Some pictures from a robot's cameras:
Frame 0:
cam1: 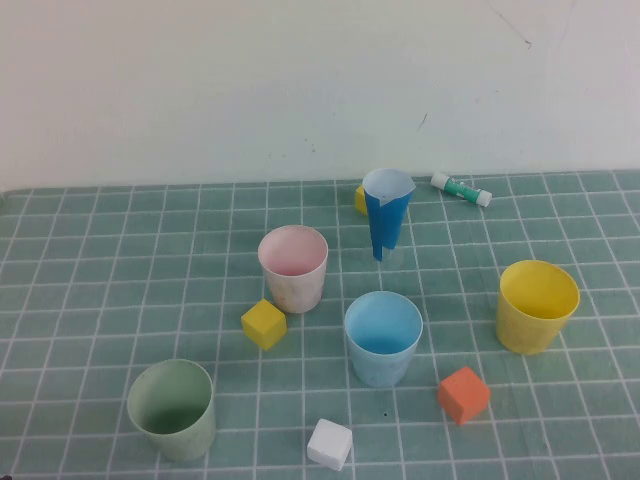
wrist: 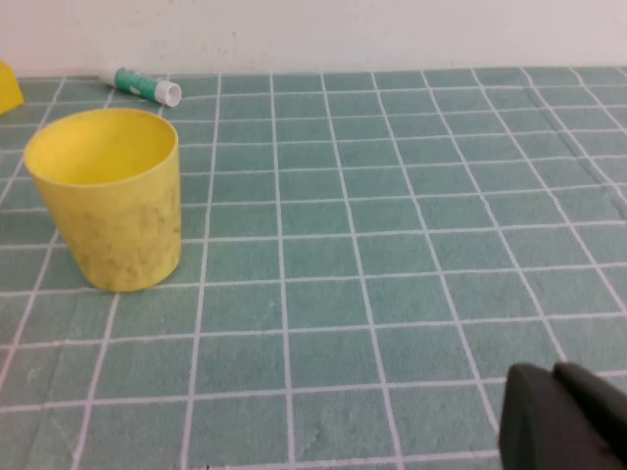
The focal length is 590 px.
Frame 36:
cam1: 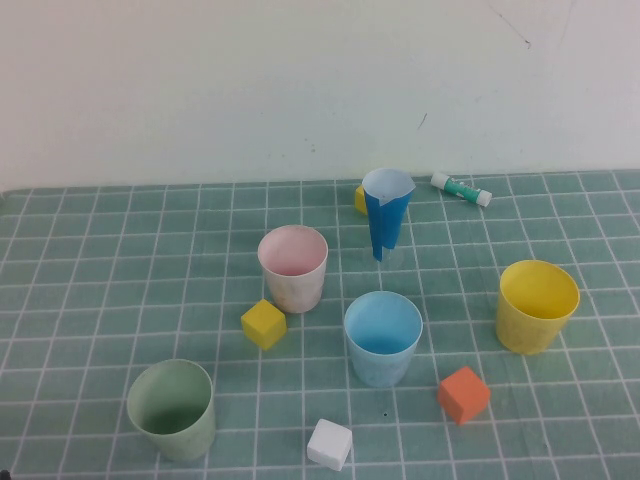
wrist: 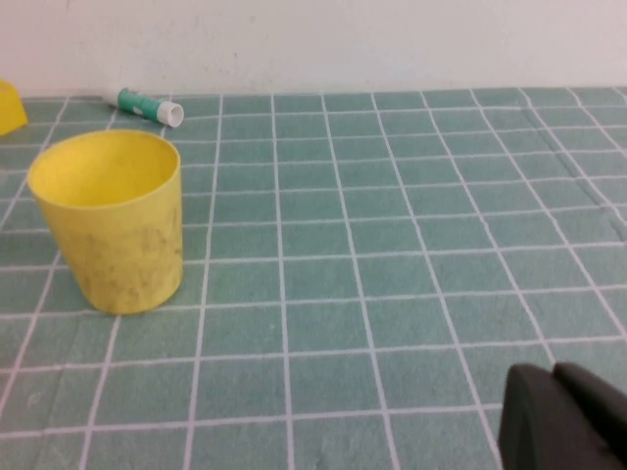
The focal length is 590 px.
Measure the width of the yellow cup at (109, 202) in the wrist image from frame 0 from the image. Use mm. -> ~69 mm
